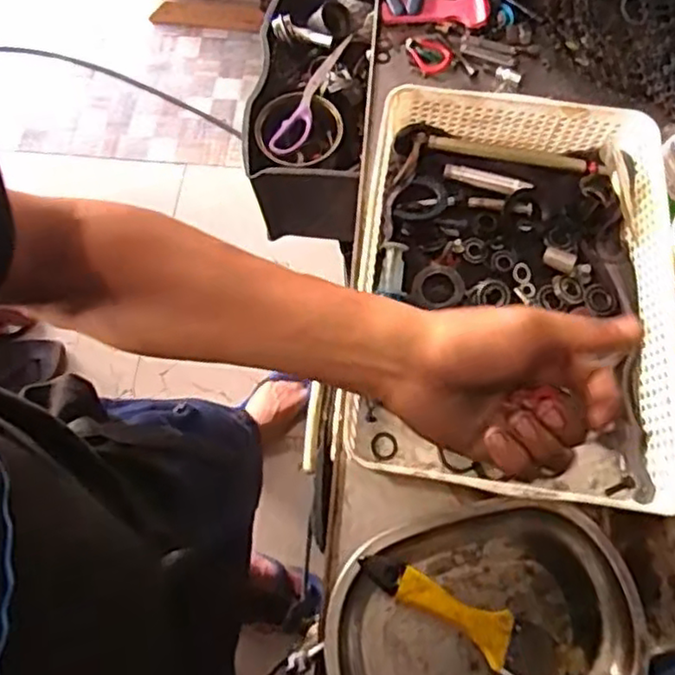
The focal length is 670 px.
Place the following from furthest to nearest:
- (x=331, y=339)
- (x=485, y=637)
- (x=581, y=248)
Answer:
(x=581, y=248) → (x=485, y=637) → (x=331, y=339)

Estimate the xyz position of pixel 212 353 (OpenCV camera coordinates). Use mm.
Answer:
(-75, 4, 424)

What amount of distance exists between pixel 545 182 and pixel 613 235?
0.077 m

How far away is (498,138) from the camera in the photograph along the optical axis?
0.633 metres

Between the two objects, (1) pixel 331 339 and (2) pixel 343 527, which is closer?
(1) pixel 331 339

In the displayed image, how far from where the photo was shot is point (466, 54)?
0.678 metres

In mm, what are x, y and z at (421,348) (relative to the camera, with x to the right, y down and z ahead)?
(48, 1, 393)

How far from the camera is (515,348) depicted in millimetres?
384

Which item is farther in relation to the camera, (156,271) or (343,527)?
(343,527)

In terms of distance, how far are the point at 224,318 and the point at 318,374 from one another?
0.065 metres

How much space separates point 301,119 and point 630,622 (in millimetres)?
551

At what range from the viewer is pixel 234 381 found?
1427mm

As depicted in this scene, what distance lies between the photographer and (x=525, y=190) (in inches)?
24.34

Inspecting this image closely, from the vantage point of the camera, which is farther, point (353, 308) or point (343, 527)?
point (343, 527)

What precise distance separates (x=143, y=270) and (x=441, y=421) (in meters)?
0.197

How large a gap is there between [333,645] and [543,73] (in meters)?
0.559

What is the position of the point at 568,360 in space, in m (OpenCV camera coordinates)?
(0.135, 0.007, 0.408)

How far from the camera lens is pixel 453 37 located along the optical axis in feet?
2.254

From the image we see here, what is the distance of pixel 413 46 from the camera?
681 millimetres

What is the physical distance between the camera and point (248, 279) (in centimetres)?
40.7

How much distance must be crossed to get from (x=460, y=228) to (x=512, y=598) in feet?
0.961

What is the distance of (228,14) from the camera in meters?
1.631

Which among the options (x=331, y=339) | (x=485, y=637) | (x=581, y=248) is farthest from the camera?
(x=581, y=248)
